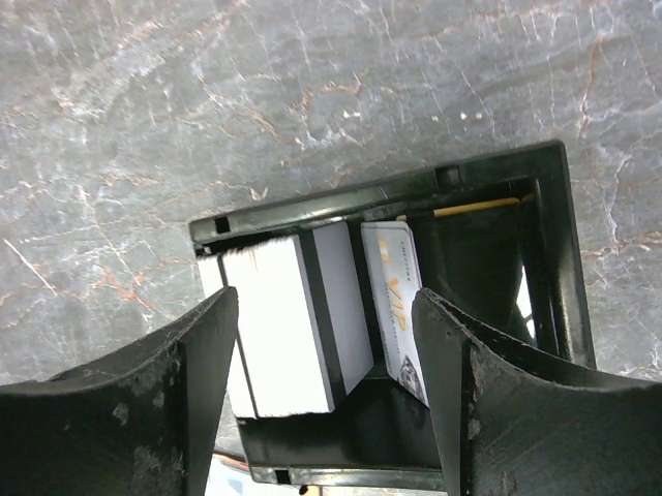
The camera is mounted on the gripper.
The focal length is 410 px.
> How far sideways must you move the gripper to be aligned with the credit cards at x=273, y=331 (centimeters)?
2.4 left
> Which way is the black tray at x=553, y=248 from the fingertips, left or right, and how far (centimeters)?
7.1 right
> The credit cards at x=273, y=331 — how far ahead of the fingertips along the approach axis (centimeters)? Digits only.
0.9
